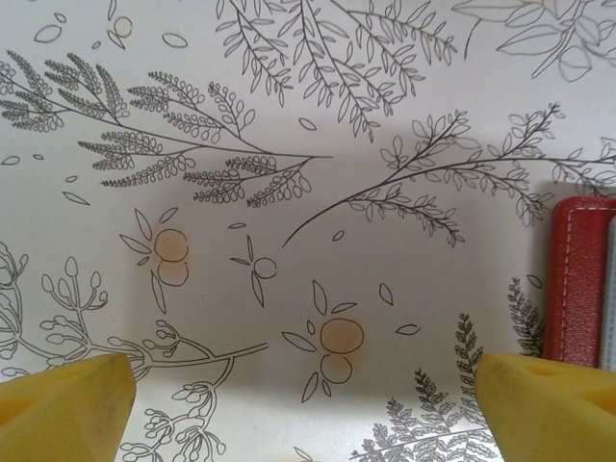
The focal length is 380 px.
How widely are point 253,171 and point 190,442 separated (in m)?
0.09

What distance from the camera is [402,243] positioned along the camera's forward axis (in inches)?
4.32

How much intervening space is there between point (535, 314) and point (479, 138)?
5.4 cm

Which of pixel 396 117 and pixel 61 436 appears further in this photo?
pixel 396 117

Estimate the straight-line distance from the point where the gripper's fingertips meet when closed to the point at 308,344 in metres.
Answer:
0.02

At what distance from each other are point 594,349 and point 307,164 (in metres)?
0.10

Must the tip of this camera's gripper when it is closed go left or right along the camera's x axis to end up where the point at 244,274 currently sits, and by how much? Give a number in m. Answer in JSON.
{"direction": "left", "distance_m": 0.022}

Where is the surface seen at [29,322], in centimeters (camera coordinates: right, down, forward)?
(-8.9, 2.9, 11.7)

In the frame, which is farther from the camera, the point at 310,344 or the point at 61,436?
the point at 310,344

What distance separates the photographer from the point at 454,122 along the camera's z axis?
0.354 ft

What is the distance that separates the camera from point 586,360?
10.5 centimetres

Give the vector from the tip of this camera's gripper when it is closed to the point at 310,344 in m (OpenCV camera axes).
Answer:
(-0.002, -0.001, 0.019)

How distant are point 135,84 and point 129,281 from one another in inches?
2.37

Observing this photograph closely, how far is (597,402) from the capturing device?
69 millimetres

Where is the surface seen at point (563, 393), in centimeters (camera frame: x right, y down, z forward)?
(4.7, 3.0, 6.9)

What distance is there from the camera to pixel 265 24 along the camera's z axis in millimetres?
110

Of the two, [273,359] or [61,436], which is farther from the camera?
[273,359]

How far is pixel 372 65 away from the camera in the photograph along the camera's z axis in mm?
109

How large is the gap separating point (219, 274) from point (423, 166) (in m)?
0.07

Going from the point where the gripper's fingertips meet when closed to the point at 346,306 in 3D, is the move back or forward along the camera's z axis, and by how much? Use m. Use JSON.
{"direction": "forward", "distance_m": 0.018}

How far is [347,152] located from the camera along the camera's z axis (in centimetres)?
11.0

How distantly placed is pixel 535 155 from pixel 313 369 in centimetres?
9.0

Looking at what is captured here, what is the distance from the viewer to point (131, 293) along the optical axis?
0.12 metres

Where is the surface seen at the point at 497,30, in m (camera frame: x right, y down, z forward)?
(0.053, -0.058, 0.106)

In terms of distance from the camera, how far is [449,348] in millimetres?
110
